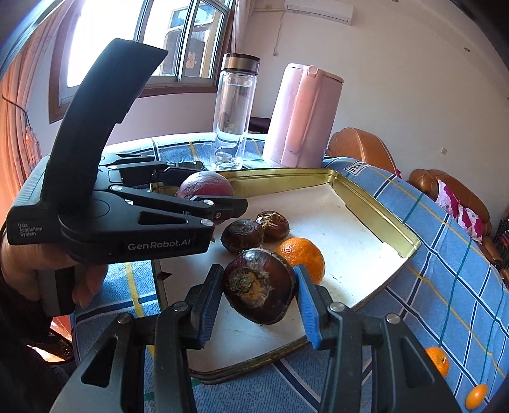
<question>Would the pink kettle need a longer hook than the dark brown fruit at pixel (x=258, y=280) to pull it in to the camera?
(1) yes (2) no</question>
<answer>1</answer>
<question>When painting this scene from back to front, would the pink kettle be painted after the small orange at pixel (x=296, y=250)?
(1) yes (2) no</question>
<answer>2</answer>
